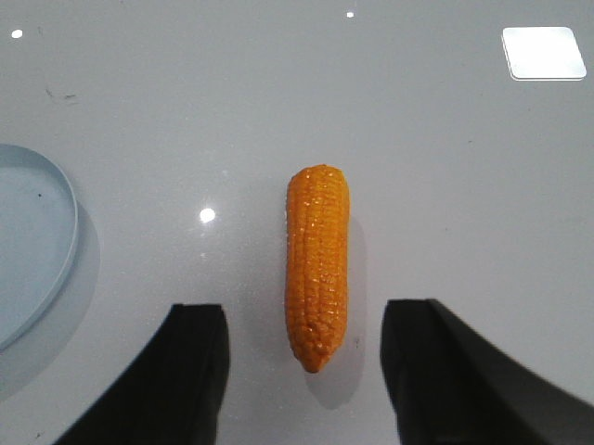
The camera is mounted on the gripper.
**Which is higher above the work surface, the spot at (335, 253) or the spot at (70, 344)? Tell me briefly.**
The spot at (335, 253) is higher.

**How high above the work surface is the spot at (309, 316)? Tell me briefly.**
Its height is 3.8 centimetres.

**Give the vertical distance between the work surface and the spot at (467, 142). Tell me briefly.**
Its height is 0.0 centimetres.

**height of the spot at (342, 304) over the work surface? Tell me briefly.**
It's 3.4 centimetres up.

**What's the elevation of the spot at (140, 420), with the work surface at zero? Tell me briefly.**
Its height is 21.9 centimetres.

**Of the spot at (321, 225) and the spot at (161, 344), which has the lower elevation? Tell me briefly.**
The spot at (321, 225) is lower.

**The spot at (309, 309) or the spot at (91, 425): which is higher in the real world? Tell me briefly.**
The spot at (91, 425) is higher.

